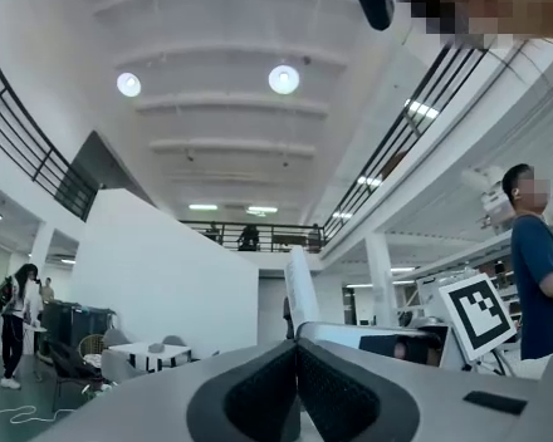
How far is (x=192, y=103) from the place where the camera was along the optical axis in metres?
5.053

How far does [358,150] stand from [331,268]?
3.643 metres

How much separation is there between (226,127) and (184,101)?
1.539m

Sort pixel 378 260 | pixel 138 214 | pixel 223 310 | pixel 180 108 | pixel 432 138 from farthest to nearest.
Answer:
pixel 180 108
pixel 138 214
pixel 223 310
pixel 378 260
pixel 432 138

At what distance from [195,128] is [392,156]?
5.865 m

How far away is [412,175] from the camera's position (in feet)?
6.727

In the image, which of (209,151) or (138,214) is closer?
(138,214)

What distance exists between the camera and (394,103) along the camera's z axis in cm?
439.0

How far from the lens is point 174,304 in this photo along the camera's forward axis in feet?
9.862

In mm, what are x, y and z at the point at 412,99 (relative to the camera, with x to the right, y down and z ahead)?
(1903, -1811, 2155)

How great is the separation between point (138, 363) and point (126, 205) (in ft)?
10.830

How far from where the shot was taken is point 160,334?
2.713 metres

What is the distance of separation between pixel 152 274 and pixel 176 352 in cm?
192.2

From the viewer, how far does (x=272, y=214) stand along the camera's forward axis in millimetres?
9394

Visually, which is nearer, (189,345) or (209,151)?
(189,345)

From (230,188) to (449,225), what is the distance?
25.224 ft

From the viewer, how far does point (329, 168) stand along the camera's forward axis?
19.603 ft

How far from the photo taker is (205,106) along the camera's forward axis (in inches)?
205.19

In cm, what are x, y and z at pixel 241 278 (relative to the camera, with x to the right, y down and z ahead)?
(-65.4, 105.9, 341.7)

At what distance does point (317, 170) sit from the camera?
22.454 ft

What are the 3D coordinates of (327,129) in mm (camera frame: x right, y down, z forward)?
(1566, -2917, 5692)

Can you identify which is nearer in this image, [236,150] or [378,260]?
[378,260]

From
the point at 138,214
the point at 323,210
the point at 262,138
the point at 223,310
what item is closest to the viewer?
the point at 223,310
